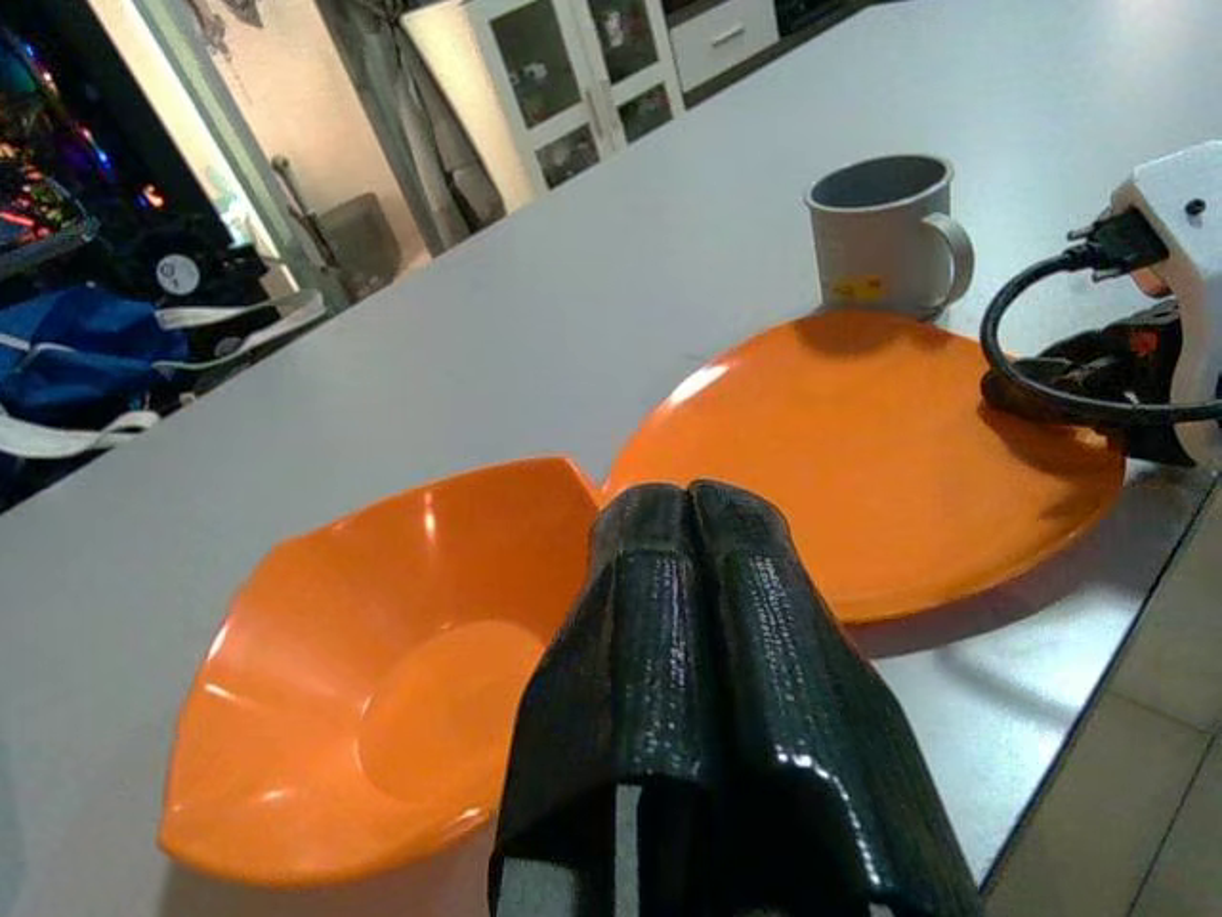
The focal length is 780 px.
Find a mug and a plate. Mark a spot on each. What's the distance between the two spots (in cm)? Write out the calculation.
Mug: at (892, 253), depth ≈ 43.9 cm
Plate: at (919, 495), depth ≈ 35.0 cm
Difference in the image plane ≈ 13.4 cm
Depth difference = 43.9 − 35.0 = 8.9 cm
Straight-line distance = √(difference in the image plane² + depth difference²) = √(13.4² + 8.9²) = 16.1 cm
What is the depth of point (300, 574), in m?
0.36
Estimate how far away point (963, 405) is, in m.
0.39
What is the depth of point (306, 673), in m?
0.34
